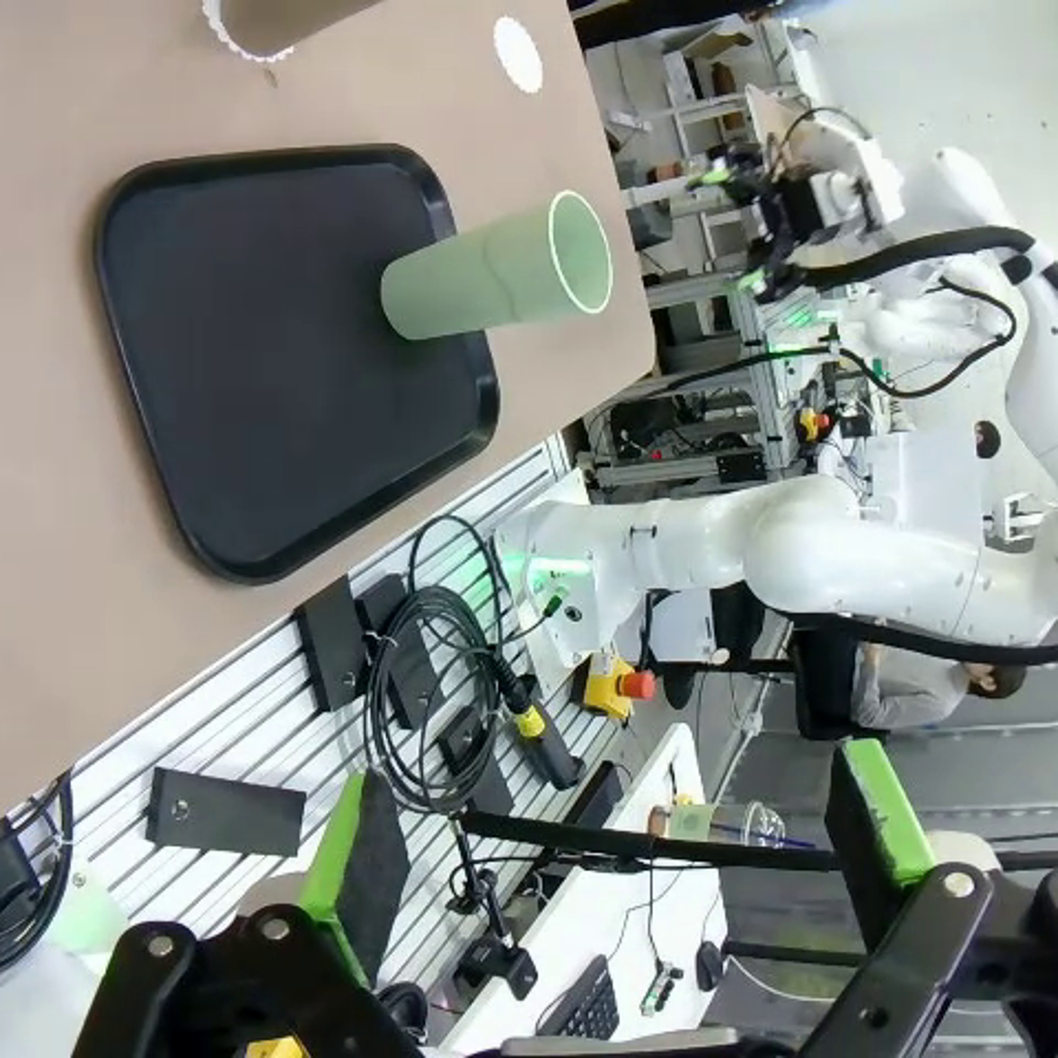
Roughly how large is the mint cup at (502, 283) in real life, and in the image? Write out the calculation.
True size ≈ 17.5 cm
Opposite edges: (393, 328), (608, 241)
Apparent size = √((608 - 393)² + (328 - 241)²) = 232 px
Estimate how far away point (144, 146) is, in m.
0.397
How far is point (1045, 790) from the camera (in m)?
3.158
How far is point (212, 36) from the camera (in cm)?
43.3
